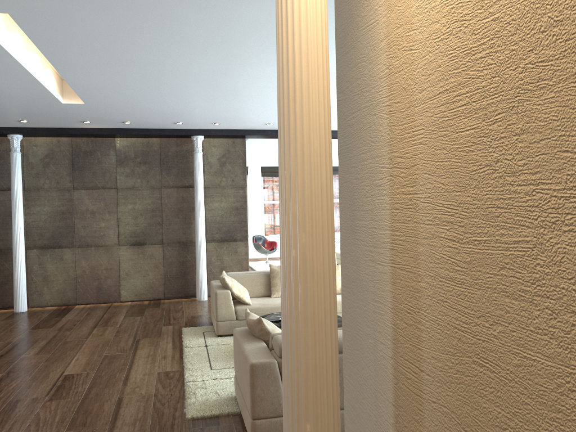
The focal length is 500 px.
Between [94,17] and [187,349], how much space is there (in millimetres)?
3569

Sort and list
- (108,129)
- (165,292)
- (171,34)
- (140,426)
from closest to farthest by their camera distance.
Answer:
(140,426) < (171,34) < (108,129) < (165,292)

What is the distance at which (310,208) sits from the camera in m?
1.45

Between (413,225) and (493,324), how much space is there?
1.35 feet

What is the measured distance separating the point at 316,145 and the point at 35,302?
332 inches

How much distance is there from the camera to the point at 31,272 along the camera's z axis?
8.46 metres

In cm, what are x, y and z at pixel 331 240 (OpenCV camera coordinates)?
(13, 7, 148)

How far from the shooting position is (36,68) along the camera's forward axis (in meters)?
5.21

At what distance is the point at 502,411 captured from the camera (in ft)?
3.44

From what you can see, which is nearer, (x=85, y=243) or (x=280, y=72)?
(x=280, y=72)

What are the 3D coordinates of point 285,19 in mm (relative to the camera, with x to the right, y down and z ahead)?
(-7, -577, 1464)

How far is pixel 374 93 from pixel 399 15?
269 mm

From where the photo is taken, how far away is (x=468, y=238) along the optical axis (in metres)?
1.15

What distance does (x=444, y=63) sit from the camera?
123 centimetres

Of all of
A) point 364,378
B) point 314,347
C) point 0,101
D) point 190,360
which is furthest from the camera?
point 0,101

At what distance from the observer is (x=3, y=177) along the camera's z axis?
836cm

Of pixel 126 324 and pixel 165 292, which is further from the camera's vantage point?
pixel 165 292

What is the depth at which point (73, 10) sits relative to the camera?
11.4 ft

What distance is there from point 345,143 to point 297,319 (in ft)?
2.63

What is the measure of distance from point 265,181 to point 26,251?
9.09m

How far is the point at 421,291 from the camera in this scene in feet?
4.55

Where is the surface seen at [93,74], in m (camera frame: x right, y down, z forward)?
(-1.99, -1.45, 5.10)
